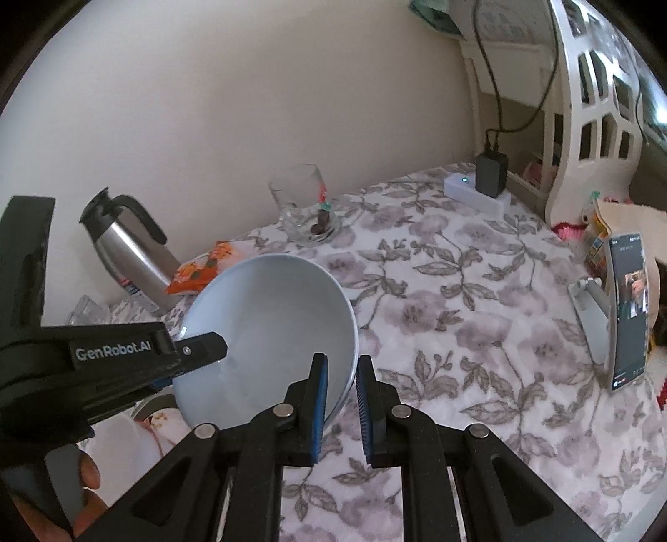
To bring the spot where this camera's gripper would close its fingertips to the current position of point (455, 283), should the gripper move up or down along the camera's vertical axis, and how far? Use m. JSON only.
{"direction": "up", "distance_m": 0.049}

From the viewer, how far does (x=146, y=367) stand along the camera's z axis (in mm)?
72

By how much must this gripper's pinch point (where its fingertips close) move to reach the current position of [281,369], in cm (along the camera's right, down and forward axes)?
(-3.7, 1.1, 2.6)

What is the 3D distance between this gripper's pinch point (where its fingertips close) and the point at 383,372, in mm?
141

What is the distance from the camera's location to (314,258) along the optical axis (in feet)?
1.271

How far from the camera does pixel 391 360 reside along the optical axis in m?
0.260

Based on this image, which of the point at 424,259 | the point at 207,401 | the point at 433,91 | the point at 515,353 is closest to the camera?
the point at 207,401

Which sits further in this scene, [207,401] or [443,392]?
[443,392]

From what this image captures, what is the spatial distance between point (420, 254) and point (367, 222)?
0.120m

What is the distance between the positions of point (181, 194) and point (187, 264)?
0.528 feet

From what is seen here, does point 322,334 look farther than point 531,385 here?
No

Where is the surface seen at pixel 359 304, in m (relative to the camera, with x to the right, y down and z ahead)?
(0.027, 0.013, 0.315)

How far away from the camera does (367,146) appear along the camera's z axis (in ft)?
1.500

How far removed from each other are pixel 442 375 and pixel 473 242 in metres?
0.200

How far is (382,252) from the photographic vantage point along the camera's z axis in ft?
1.146

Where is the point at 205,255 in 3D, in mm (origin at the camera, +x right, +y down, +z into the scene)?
(-299, -87, 518)

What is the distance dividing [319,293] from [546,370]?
0.804 feet

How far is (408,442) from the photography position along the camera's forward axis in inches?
2.42

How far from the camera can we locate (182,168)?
0.405 m

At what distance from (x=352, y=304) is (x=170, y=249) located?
488mm

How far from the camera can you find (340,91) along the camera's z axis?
367mm

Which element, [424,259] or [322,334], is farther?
[424,259]

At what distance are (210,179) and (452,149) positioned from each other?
1.728 feet

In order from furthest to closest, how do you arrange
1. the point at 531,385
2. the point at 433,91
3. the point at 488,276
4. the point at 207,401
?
the point at 433,91
the point at 488,276
the point at 531,385
the point at 207,401

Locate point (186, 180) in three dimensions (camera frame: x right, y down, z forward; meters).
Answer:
(-0.313, -0.234, 0.425)

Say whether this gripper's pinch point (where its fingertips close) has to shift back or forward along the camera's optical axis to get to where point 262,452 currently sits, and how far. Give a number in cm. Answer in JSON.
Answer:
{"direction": "back", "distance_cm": 7.4}

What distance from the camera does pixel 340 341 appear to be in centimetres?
13.2
